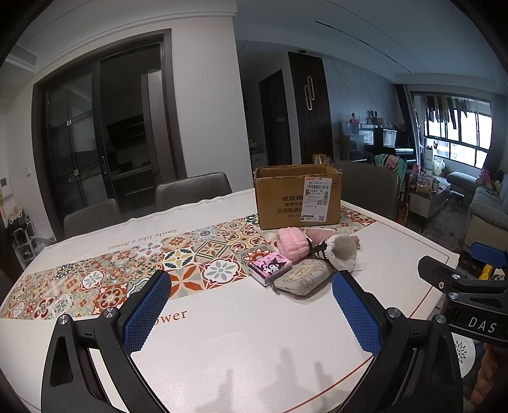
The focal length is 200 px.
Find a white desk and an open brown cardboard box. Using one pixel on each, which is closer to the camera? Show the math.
White desk: pixel (241, 342), depth: about 24.1 cm
Open brown cardboard box: pixel (298, 197), depth: about 50.2 cm
Depths: 24.1 < 50.2
Closer: white desk
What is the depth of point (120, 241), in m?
0.583
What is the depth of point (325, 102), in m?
2.599
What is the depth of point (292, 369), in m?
0.190
